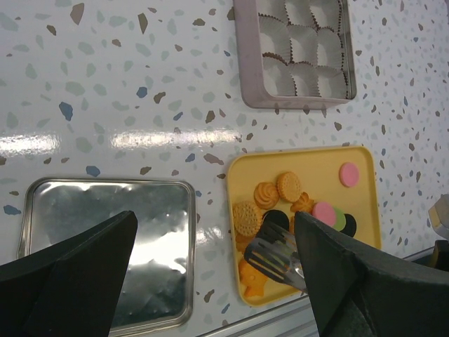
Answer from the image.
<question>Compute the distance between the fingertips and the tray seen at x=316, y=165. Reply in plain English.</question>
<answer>The tray seen at x=316, y=165 is 352 millimetres away.</answer>
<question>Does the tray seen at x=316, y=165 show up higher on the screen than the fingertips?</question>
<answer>Yes.</answer>
